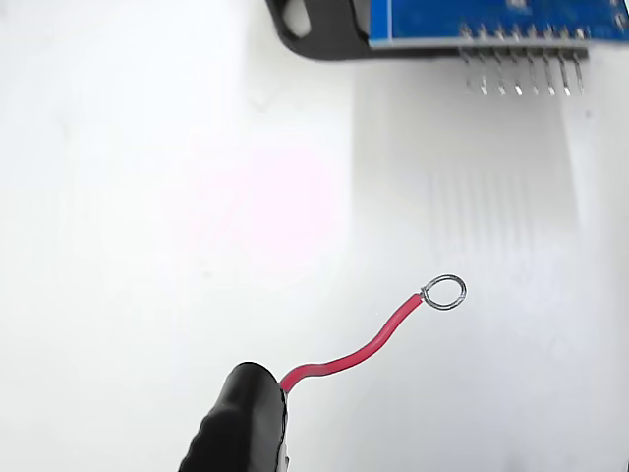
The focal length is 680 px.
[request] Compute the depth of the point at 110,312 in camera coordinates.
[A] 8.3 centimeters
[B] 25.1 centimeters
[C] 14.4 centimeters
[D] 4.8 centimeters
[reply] [B]
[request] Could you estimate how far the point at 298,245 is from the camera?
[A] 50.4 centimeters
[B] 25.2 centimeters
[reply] [B]
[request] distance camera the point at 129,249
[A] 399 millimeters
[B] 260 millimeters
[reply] [B]
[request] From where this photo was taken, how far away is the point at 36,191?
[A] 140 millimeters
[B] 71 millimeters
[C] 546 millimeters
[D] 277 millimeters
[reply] [D]
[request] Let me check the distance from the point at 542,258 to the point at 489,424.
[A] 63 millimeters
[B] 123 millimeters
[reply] [A]
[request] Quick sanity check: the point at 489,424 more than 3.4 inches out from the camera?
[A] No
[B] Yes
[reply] [B]
